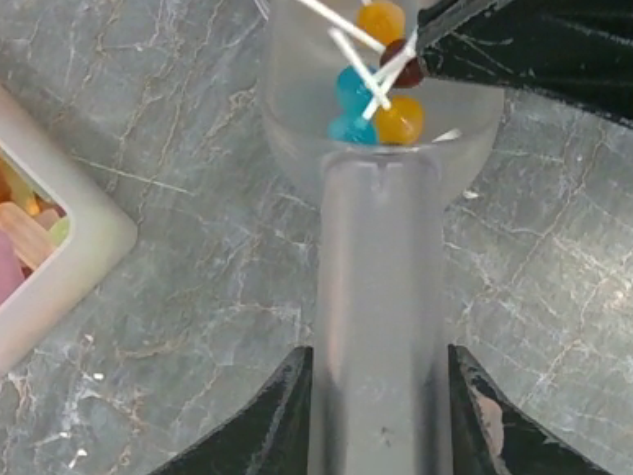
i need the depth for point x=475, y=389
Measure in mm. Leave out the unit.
114
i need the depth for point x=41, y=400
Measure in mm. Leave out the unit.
292
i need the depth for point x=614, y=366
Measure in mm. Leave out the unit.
266
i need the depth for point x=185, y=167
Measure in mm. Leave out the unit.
290
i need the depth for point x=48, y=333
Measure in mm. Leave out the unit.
294
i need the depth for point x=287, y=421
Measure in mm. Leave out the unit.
102
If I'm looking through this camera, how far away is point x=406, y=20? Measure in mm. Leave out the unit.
184
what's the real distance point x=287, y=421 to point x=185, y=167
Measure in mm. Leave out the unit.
201
